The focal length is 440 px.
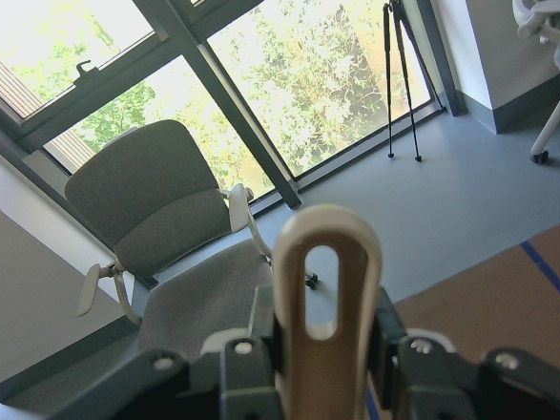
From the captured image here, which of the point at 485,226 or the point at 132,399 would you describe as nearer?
the point at 132,399

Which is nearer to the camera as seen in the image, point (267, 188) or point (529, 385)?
point (529, 385)

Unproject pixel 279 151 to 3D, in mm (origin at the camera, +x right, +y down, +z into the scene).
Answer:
(-4, -286, 2148)

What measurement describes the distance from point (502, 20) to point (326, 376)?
168.8cm

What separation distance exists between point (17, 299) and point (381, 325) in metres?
2.134

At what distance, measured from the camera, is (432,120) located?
224.1 cm

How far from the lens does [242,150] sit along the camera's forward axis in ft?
6.868

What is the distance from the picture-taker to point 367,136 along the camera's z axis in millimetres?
2171

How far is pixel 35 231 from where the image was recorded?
178.5 centimetres

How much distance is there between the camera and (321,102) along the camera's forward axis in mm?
2039

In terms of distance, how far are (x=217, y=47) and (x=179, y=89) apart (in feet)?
0.774

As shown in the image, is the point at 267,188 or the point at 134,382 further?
the point at 267,188

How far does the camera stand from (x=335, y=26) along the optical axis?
183.8cm

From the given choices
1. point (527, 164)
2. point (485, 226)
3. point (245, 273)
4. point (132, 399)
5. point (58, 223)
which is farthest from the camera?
point (58, 223)

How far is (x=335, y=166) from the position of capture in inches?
88.66

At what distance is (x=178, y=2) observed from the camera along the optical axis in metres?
1.638

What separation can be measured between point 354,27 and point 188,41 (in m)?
0.692

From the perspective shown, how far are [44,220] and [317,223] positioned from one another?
2.044 metres

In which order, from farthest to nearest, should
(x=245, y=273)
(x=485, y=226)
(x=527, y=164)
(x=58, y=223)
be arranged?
1. (x=58, y=223)
2. (x=527, y=164)
3. (x=485, y=226)
4. (x=245, y=273)

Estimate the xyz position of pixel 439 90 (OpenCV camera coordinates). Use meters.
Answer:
(0.725, -0.545, 1.998)

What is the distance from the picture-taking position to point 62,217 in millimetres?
2039

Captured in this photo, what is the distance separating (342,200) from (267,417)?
2.018 meters

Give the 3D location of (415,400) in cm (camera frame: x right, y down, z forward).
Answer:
(2.7, 3.8, 8.6)
